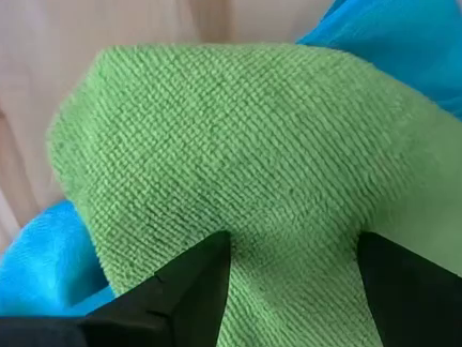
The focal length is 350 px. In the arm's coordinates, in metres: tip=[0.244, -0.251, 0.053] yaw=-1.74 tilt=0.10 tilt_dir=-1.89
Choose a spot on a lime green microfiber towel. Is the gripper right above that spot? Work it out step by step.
Lime green microfiber towel: at (276, 166)
Where the gripper would land: (299, 249)
Offset right in the image ≈ -0.008 m
Offset up in the image ≈ 0.027 m
Image right, in the arm's axes = (cos(yaw), sin(yaw)) = (cos(-1.74), sin(-1.74)) = (-0.168, -0.986)
Image up, in the arm's axes = (-sin(yaw), cos(yaw)) = (0.986, -0.168)
Move = offset right × image right + offset up × image up = -0.008 × (-0.168, -0.986) + 0.027 × (0.986, -0.168) = (0.028, 0.003) m
New position = tip + move = (0.244, -0.251) + (0.028, 0.003) = (0.272, -0.248) m
Length of the move = √(0.028² + 0.003²) = 0.028 m
Lined up (within 0.02 m)? 0.028 ≥ 0.02, so no
